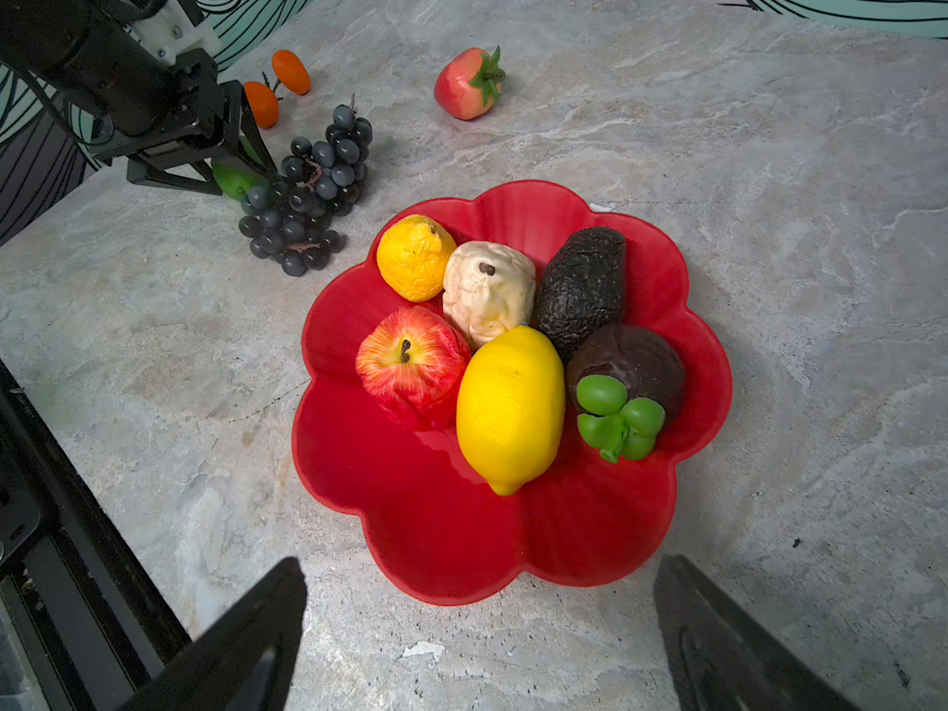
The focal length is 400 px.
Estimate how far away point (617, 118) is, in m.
0.39
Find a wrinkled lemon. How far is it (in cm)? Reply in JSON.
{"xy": [417, 245], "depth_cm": 26.0}
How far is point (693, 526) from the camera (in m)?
0.23
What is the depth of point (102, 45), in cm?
24.8
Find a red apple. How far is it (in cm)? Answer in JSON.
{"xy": [413, 356], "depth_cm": 22.9}
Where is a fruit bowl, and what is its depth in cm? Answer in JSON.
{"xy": [579, 529], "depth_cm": 20.8}
